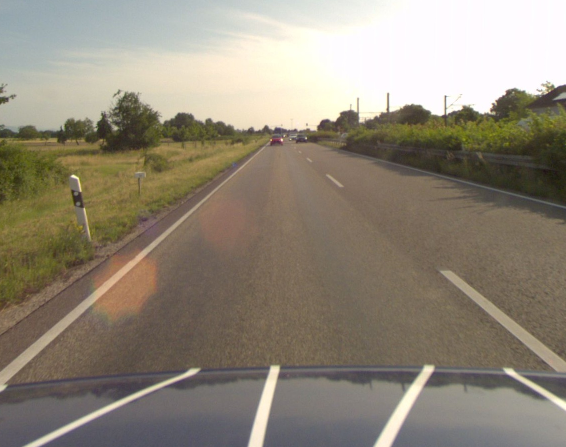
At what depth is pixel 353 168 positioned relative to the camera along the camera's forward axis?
2016cm

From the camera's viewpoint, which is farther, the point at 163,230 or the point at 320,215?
the point at 320,215

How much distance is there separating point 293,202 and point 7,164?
12.3m

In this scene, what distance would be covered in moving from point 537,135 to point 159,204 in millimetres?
10433

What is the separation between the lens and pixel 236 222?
29.3 ft

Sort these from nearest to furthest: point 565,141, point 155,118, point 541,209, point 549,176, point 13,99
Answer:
point 541,209, point 565,141, point 549,176, point 13,99, point 155,118

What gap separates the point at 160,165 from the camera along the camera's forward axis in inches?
1030

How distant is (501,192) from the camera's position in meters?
11.9

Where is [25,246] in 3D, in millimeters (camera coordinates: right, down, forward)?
(-4215, 334, 7569)

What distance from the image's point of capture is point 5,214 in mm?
12920

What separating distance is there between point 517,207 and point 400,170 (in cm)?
949

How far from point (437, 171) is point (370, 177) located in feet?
8.39

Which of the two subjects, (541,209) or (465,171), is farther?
(465,171)

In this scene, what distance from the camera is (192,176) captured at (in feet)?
62.1

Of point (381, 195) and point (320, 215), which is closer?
point (320, 215)

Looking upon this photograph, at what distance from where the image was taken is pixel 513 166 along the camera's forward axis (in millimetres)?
12626

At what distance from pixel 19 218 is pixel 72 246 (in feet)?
24.4

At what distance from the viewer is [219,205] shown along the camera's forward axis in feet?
36.5

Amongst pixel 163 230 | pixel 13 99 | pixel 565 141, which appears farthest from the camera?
pixel 13 99

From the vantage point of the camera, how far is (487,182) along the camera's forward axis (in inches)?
524

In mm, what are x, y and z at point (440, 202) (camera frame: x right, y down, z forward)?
(3568, -519, 10486)

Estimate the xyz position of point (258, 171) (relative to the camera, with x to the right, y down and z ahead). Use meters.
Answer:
(-1.09, -2.40, 20.36)

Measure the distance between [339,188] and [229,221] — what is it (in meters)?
5.61
